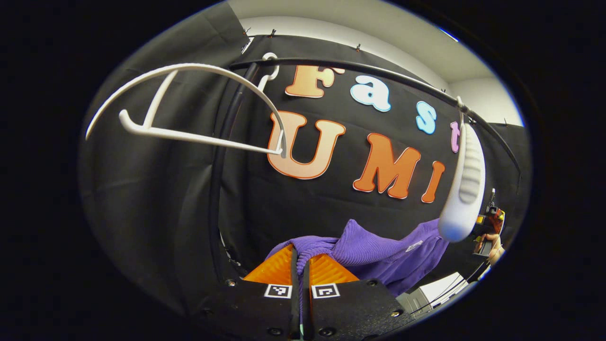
Prompt: What is the depth value of the surface at (289, 132), in m? Digits only.
Response: 0.589

Prompt: What is the depth value of the surface at (263, 221), in m? Digits only.
Response: 0.696

Prompt: What is the depth value of the surface at (235, 74), in m? Digits only.
Response: 0.127

Prompt: What is the depth value of the surface at (259, 129), in m? Digits only.
Response: 0.634

Prompt: What is the depth value of the surface at (271, 234), in m? Digits only.
Response: 0.703

Prompt: What is the depth value of the surface at (267, 101), in m? Digits only.
Response: 0.219

